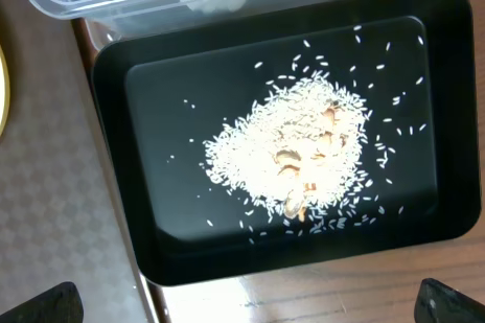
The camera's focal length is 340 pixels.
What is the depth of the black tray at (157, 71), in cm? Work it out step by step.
True span ≈ 28.1 cm
Edges: (115, 169), (474, 105)
Span in pixels = √((474 - 115)² + (169 - 105)²) = 365 px
Depth = focal length × true span / span in pixels = 340 × 28.1 / 365 = 26.2 cm
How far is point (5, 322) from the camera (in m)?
0.071
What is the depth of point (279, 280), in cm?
31.5
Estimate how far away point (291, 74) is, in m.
0.279
